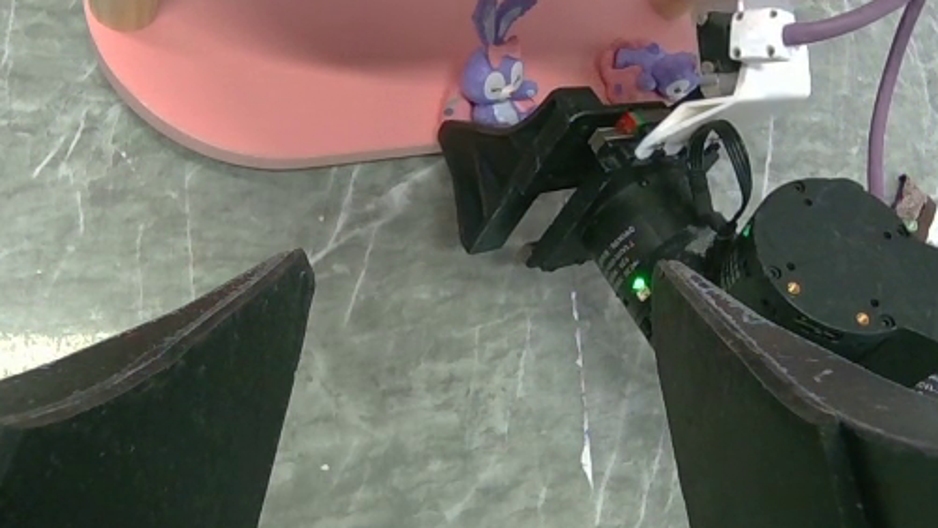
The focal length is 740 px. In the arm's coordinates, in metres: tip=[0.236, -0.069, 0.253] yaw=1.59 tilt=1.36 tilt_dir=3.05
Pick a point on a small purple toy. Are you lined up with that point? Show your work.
Small purple toy: pixel (641, 72)
Spot straight below the gripper: (257, 417)
Gap right in the picture ≈ 0.189 m
Gap up in the picture ≈ 0.215 m
Picture right, in the arm's axes = (cos(yaw), sin(yaw)) = (cos(1.59), sin(1.59)) = (-0.019, 1.000)
Picture up, in the arm's axes = (-sin(yaw), cos(yaw)) = (-1.000, -0.019)
Move = gap right × picture right + gap up × picture up = 0.189 × (-0.019, 1.000) + 0.215 × (-1.000, -0.019) = (-0.219, 0.185) m
Goal = tip + move = (0.236, -0.069) + (-0.219, 0.185) = (0.017, 0.116) m
Length of the move = √((-0.219)² + 0.185²) = 0.287 m
Lined up (within 0.02 m)? 0.287 ≥ 0.02, so no
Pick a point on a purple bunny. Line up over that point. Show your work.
Purple bunny: pixel (498, 90)
Spot straight below the gripper: (257, 417)
Gap right in the picture ≈ 0.085 m
Gap up in the picture ≈ 0.164 m
Picture right, in the arm's axes = (cos(yaw), sin(yaw)) = (cos(1.59), sin(1.59)) = (-0.019, 1.000)
Picture up, in the arm's axes = (-sin(yaw), cos(yaw)) = (-1.000, -0.019)
Move = gap right × picture right + gap up × picture up = 0.085 × (-0.019, 1.000) + 0.164 × (-1.000, -0.019) = (-0.166, 0.082) m
Goal = tip + move = (0.236, -0.069) + (-0.166, 0.082) = (0.070, 0.013) m
Length of the move = √((-0.166)² + 0.082²) = 0.185 m
Lined up already (within 0.02 m)? 0.185 ≥ 0.02, so no
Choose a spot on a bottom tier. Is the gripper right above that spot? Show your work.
Bottom tier: pixel (274, 68)
Spot straight below the gripper: (257, 417)
Gap right in the picture ≈ -0.024 m, ignoring height (the point only appears right of the landing spot because of the viewpoint)
Gap up in the picture ≈ 0.169 m
Picture right, in the arm's axes = (cos(yaw), sin(yaw)) = (cos(1.59), sin(1.59)) = (-0.019, 1.000)
Picture up, in the arm's axes = (-sin(yaw), cos(yaw)) = (-1.000, -0.019)
Move = gap right × picture right + gap up × picture up = -0.024 × (-0.019, 1.000) + 0.169 × (-1.000, -0.019) = (-0.169, -0.027) m
Goal = tip + move = (0.236, -0.069) + (-0.169, -0.027) = (0.067, -0.096) m
Length of the move = √((-0.169)² + (-0.027)²) = 0.171 m
Lined up (within 0.02 m)? 0.171 ≥ 0.02, so no
